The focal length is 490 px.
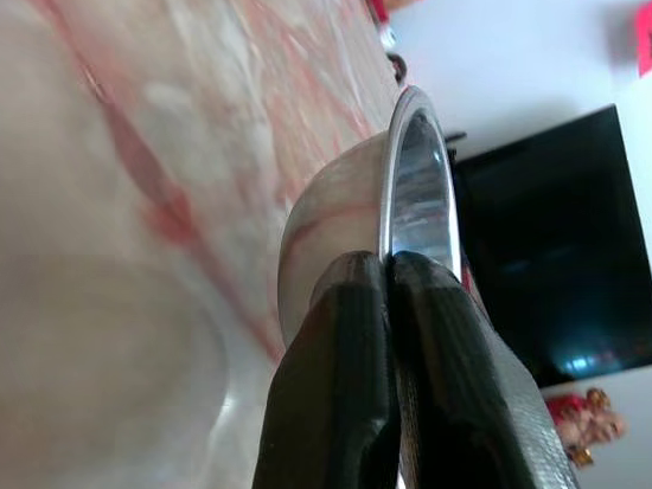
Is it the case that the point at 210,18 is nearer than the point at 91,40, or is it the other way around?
the point at 91,40

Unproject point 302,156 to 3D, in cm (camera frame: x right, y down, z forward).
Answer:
(-1.3, -5.4, 30.0)

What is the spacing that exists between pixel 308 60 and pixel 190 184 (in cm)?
23.6

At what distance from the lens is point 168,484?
12.9 cm

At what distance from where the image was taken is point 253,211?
22.0cm

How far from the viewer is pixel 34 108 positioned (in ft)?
0.439

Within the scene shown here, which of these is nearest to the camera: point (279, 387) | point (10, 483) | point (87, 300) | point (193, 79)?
point (279, 387)

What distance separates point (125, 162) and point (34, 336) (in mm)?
66

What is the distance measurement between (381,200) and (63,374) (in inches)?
3.28

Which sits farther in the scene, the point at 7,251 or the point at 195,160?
the point at 195,160

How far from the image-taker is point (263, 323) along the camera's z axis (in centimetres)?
19.8

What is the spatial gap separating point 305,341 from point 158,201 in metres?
0.112

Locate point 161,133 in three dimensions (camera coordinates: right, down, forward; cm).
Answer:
(-6.0, -4.1, 17.9)

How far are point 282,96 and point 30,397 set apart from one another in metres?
0.236

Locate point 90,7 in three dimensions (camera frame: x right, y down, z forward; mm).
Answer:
(-81, -81, 168)

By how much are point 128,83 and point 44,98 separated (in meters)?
0.039

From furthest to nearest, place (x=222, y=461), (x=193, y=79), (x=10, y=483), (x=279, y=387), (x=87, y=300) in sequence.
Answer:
(x=193, y=79), (x=222, y=461), (x=87, y=300), (x=10, y=483), (x=279, y=387)

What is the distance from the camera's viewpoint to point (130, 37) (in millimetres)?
182

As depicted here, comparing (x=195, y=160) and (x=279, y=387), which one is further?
(x=195, y=160)

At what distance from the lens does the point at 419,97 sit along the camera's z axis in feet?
0.488

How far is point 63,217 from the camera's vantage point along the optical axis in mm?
130

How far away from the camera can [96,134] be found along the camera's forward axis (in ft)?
0.495

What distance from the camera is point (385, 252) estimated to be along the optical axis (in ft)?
0.324
